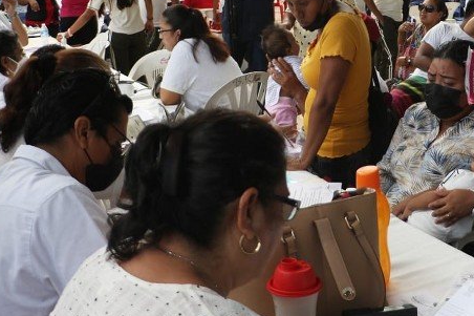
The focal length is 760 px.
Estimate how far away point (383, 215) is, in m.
2.012
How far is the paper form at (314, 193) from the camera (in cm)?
228.6
